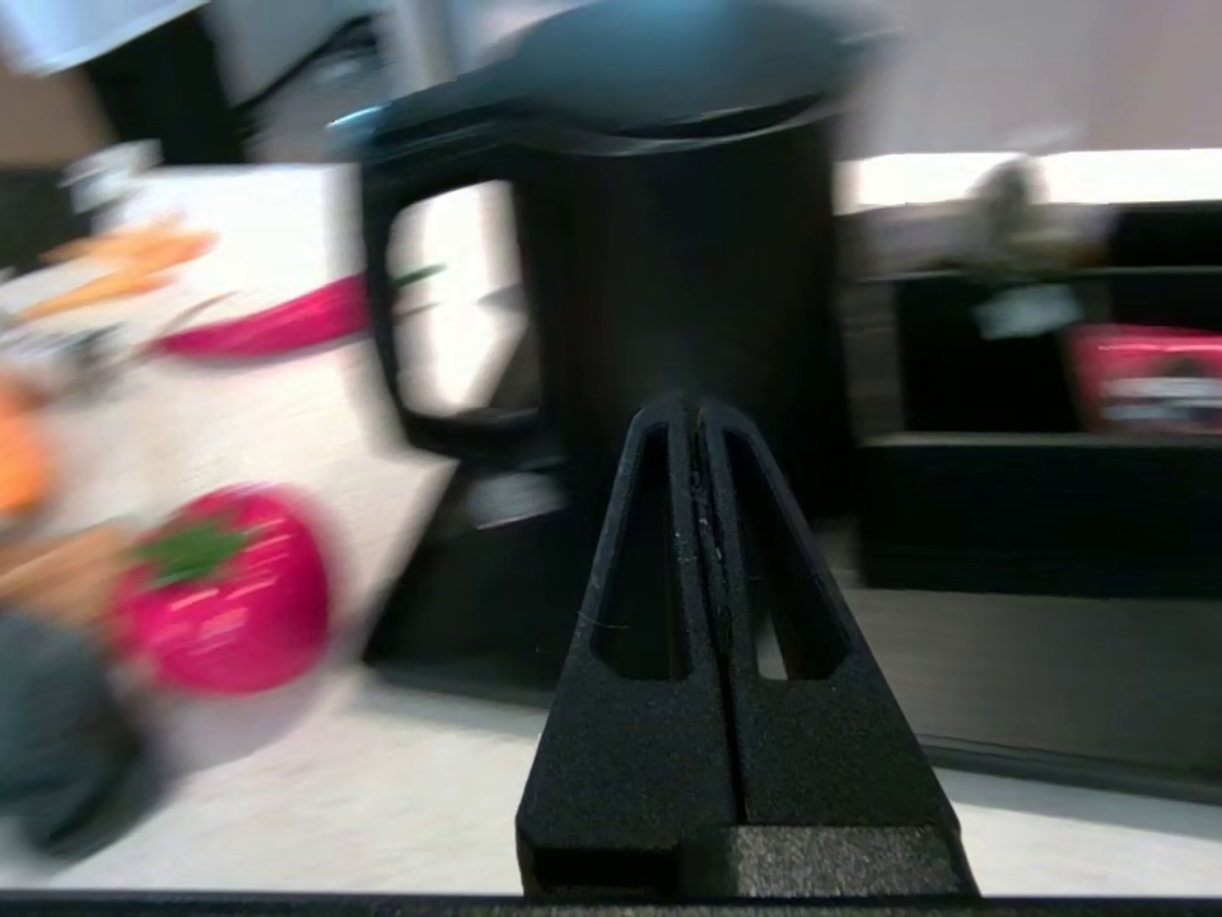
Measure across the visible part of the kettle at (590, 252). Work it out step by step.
True size: about 15.2 cm
Endpoints: (365, 250), (836, 256)
Apparent size = sqrt((836 - 365)^2 + (256 - 250)^2) = 471 px
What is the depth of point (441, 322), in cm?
50.3
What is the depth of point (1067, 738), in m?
0.28
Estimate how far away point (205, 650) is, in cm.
29.4
